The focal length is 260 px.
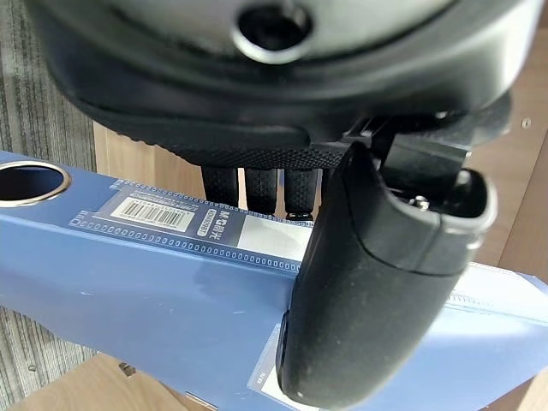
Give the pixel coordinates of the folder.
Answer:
(154,282)

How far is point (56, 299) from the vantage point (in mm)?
121

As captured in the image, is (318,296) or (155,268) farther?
(155,268)

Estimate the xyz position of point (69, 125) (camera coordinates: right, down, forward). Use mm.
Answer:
(-474, -199, 570)

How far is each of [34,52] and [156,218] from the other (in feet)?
2.175

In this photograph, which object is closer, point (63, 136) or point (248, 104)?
point (248, 104)

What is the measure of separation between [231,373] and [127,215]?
9.3cm

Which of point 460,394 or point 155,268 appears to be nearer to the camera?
point 155,268

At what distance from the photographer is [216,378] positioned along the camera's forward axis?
139mm

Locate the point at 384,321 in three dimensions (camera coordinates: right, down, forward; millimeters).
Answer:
(25, 27, 66)

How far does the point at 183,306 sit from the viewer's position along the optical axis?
110 mm

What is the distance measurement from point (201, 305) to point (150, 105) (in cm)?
8.2

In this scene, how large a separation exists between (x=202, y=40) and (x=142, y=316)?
11.8cm

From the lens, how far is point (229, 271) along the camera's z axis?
97mm

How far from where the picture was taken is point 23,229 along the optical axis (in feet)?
0.317

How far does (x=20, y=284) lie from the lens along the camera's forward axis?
0.388 feet

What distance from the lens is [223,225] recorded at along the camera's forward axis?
0.107m

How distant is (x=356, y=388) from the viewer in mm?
84
